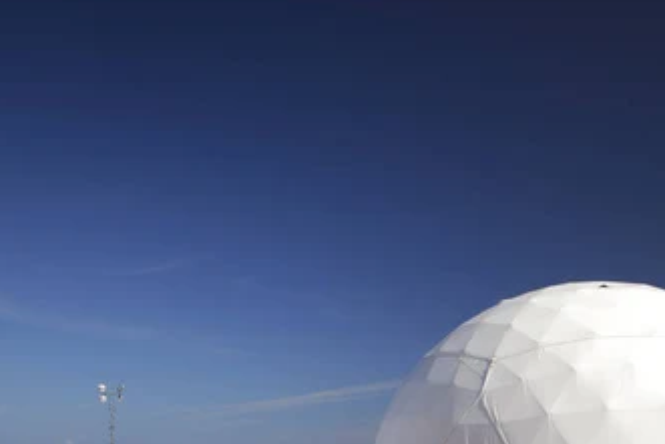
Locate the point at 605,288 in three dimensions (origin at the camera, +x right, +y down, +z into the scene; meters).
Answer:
(11.55, 2.89, 35.22)

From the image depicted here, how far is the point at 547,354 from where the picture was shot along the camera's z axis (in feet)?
100

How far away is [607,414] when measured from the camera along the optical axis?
28245 mm

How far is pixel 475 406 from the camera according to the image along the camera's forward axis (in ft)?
98.2

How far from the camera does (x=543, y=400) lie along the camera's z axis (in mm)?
28956

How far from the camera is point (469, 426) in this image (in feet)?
97.1

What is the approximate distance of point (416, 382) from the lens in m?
33.8

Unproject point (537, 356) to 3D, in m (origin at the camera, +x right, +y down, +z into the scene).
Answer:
(7.62, 5.08, 30.61)

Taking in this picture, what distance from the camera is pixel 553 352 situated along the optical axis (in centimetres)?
3055

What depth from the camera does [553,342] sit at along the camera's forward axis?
31022mm

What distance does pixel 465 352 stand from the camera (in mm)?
32712

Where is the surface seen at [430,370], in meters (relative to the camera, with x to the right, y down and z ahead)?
(4.05, 6.20, 33.59)
